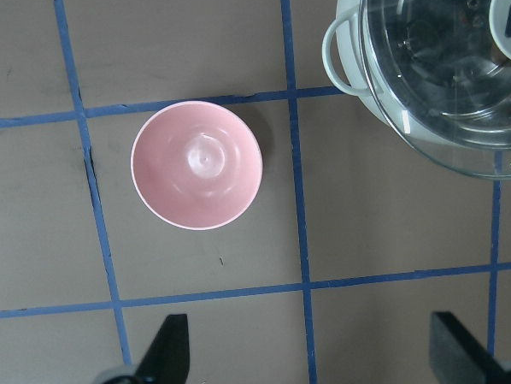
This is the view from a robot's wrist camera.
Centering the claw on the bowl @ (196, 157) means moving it 10.2 cm left and 5.2 cm up.
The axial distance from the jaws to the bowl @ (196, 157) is 29.7 cm.
